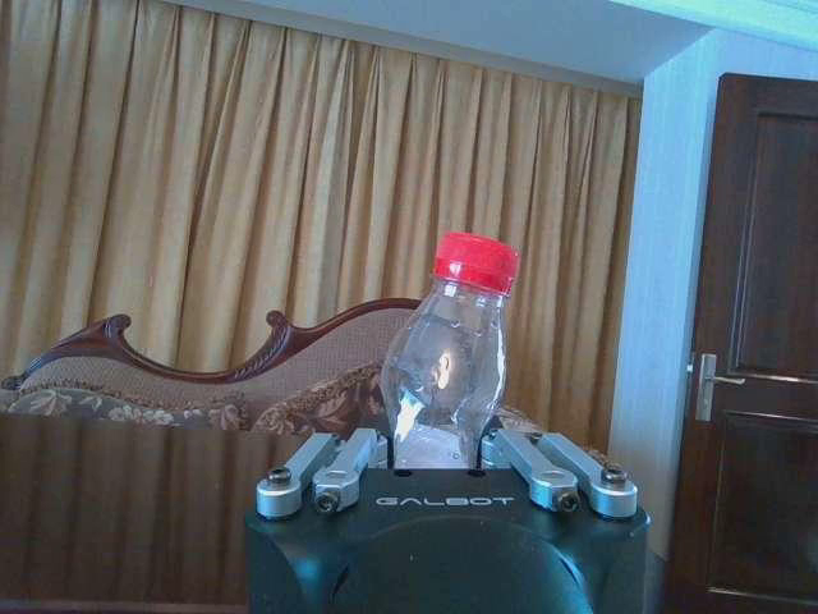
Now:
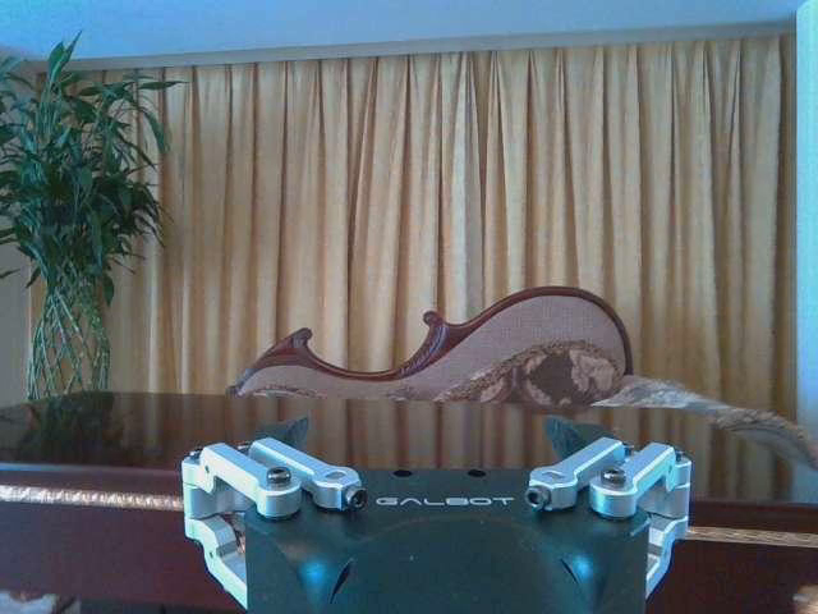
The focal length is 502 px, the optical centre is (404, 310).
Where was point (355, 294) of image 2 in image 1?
[194, 281]
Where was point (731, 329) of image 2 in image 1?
[563, 356]
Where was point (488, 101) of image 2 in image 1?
[366, 97]
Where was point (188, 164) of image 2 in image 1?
out of view
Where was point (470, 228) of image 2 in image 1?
[332, 226]
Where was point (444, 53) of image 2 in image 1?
[325, 35]
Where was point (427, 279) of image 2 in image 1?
[278, 274]
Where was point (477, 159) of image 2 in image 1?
[347, 154]
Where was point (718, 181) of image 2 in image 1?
[568, 217]
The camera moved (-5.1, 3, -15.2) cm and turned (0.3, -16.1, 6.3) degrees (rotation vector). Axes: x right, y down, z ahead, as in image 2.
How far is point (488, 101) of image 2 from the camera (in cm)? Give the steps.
Same point in image 1: (366, 97)
Lens distortion: small
With the camera's turn undone = (366, 97) rotated by (-0.3, 16.1, -6.3) degrees = (485, 95)
Disparity in y = 95 - 101 = -6 px, too small to triangulate
Estimated depth: about 267.9 cm
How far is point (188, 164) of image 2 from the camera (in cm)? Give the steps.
Same point in image 1: out of view, so can't triangulate
Estimated depth: about 280.8 cm
